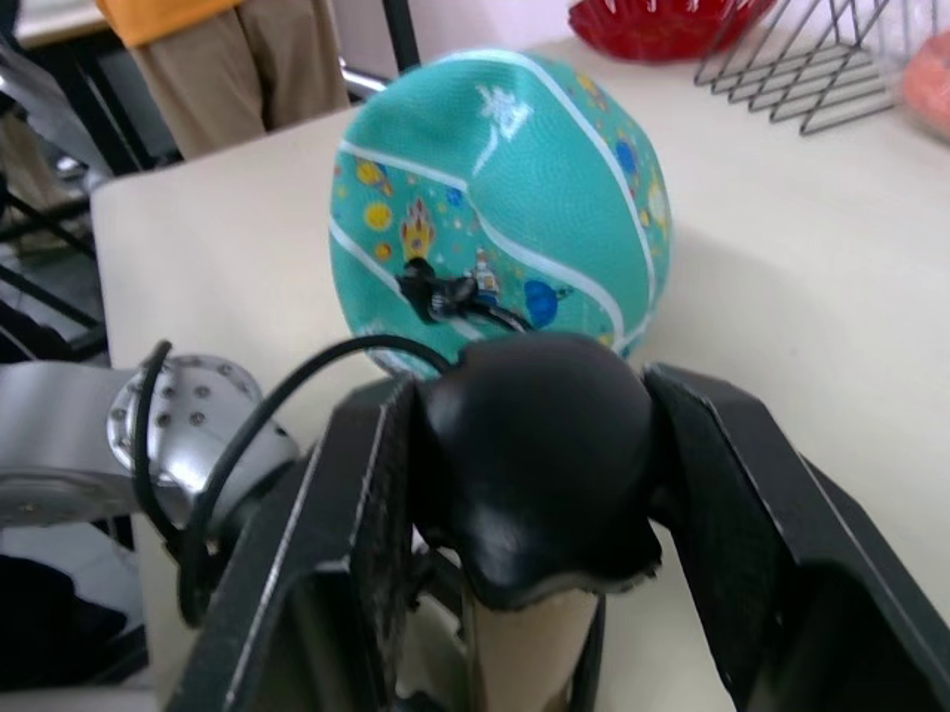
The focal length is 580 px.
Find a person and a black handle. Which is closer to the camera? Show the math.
Person: at (224, 45), depth ≈ 99.0 cm
Black handle: at (535, 447), depth ≈ 7.8 cm
Depths: 7.8 < 99.0
Closer to the camera: black handle
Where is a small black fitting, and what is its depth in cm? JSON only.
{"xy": [443, 291], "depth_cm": 25.1}
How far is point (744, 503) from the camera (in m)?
0.063
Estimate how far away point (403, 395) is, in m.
0.085
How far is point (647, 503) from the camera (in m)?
0.079
